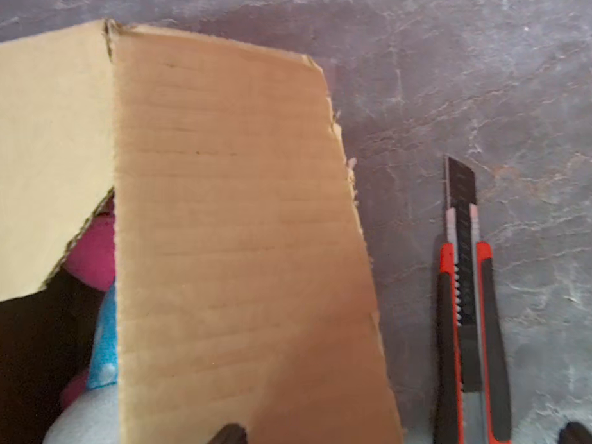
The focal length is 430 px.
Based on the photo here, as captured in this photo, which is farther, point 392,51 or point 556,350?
point 392,51

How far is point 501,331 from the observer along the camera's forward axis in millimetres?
230

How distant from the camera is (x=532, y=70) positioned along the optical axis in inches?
10.21

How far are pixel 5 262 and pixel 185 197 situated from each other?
0.175 feet

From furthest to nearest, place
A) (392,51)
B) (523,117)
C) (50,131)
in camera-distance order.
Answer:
(392,51) > (523,117) > (50,131)

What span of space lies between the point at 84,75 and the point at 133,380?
79mm

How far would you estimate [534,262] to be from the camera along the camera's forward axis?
232mm

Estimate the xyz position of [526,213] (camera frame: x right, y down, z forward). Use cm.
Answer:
(14.0, -0.4, 24.0)

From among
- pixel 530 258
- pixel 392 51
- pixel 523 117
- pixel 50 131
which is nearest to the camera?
pixel 50 131

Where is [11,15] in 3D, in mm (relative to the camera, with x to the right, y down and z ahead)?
(-210, -150, 387)

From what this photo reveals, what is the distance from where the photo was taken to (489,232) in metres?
0.244

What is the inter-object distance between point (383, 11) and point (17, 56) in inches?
9.24

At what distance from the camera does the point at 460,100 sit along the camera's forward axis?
0.882ft

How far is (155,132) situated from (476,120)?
205mm

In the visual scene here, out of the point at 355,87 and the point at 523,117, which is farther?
the point at 355,87

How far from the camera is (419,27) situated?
29.0 cm

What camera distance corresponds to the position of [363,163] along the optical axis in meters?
0.277

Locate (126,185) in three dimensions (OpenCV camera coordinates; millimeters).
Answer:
(-42, -9, 127)

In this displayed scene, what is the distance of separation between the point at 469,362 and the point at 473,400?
18 mm

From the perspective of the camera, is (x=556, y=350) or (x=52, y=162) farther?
(x=556, y=350)

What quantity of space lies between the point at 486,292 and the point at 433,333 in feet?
0.126

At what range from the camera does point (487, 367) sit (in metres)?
0.215

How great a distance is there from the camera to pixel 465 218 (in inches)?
9.55
